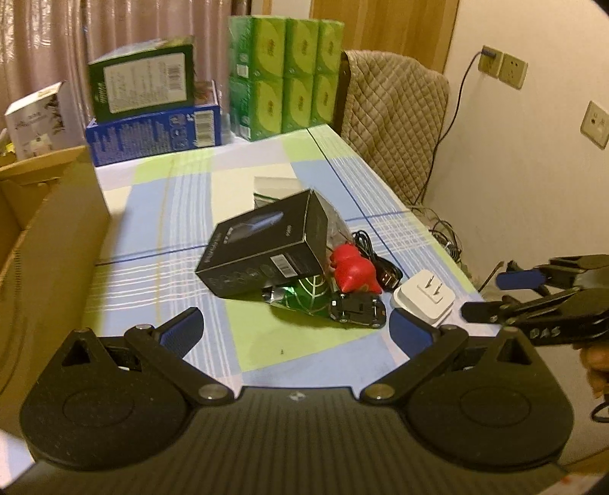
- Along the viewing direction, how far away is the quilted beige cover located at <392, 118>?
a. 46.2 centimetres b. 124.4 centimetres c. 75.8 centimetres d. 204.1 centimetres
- c. 75.8 centimetres
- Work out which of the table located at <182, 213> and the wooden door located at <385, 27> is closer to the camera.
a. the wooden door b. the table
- b. the table
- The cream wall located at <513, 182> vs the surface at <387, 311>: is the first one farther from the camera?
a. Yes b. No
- a. Yes
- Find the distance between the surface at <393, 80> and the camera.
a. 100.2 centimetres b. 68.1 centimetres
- b. 68.1 centimetres
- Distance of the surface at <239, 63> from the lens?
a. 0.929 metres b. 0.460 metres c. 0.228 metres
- b. 0.460 metres
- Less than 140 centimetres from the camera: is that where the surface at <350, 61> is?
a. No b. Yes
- b. Yes
